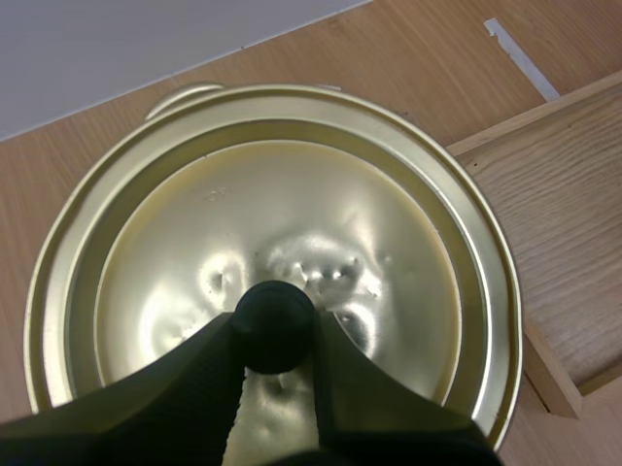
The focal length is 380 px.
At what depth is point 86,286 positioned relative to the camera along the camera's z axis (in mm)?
141

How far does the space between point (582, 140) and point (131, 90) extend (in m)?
0.322

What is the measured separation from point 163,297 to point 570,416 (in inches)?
8.17

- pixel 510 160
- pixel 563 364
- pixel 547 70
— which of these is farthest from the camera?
pixel 547 70

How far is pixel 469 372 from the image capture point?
139 millimetres

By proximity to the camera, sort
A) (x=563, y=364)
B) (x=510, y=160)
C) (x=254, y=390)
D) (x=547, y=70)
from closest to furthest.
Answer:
(x=254, y=390), (x=563, y=364), (x=510, y=160), (x=547, y=70)

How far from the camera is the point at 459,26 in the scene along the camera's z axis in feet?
0.978

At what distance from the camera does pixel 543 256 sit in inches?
9.02

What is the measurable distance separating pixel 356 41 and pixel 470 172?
139mm

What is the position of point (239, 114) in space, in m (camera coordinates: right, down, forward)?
(-0.031, -0.047, 0.149)

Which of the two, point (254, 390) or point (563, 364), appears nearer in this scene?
point (254, 390)

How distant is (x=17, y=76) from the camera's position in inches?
11.03

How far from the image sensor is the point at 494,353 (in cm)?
13.7

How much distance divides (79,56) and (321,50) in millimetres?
187

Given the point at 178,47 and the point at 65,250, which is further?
the point at 178,47

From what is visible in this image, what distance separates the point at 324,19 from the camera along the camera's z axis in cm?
30.0

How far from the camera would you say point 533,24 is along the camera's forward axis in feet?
0.979

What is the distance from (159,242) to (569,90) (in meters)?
0.302

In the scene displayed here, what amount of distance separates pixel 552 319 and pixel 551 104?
13.9cm

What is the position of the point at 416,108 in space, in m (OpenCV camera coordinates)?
(0.072, -0.090, 0.274)

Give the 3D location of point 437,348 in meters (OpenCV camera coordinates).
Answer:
(0.046, 0.044, 0.144)

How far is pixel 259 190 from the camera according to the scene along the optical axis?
0.150 m

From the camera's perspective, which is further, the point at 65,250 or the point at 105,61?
the point at 105,61
